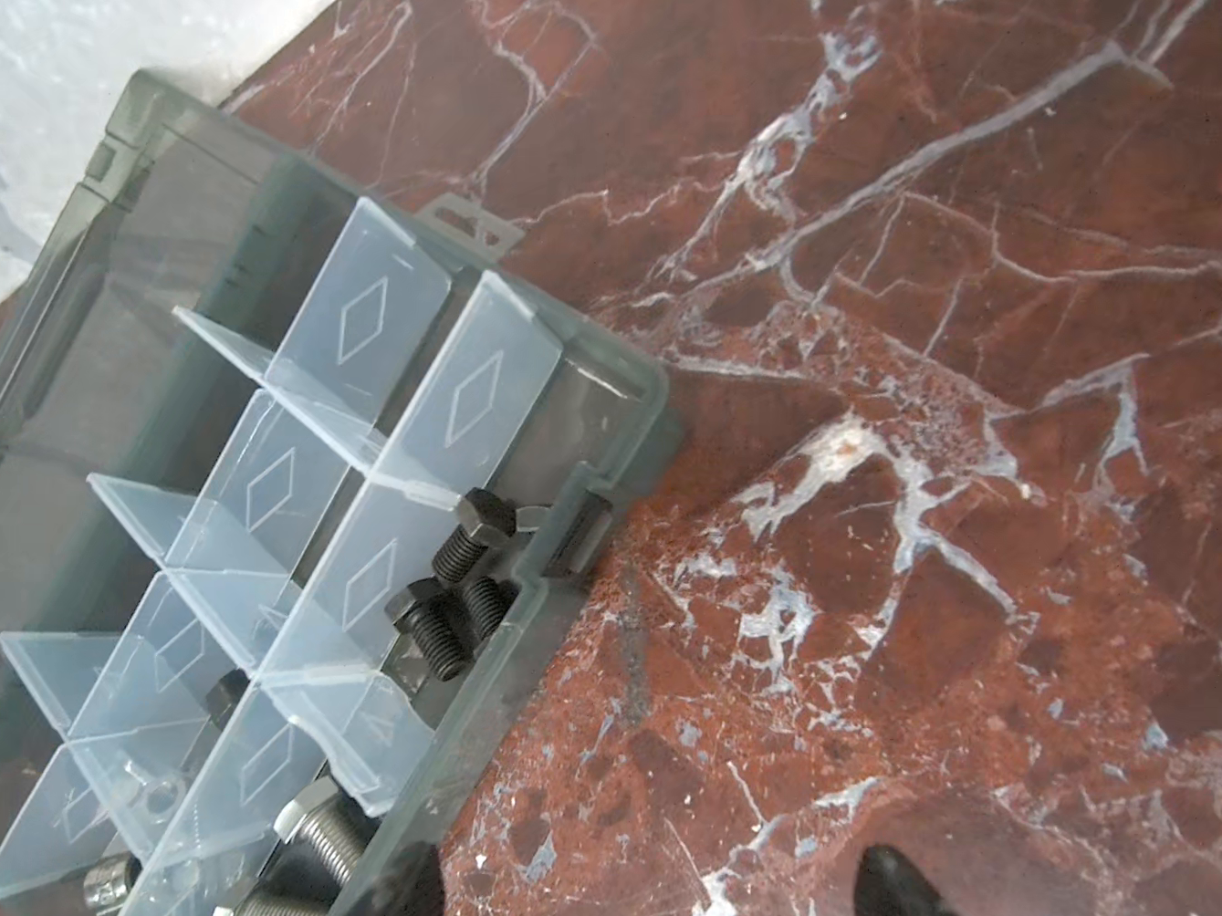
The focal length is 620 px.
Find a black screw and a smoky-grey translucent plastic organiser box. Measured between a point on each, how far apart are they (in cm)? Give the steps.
Black screw: at (484, 529), depth ≈ 22.3 cm
Smoky-grey translucent plastic organiser box: at (167, 590), depth ≈ 22.8 cm
Offset across the image ≈ 12.1 cm
Depth offset = 22.8 - 22.3 = 0.5 cm
Total distance = sqrt(offset across the image^2 + depth offset^2) = sqrt(12.1^2 + 0.5^2) = 12.1 cm
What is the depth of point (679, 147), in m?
0.244
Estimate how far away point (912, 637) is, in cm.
19.2
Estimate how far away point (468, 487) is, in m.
0.239
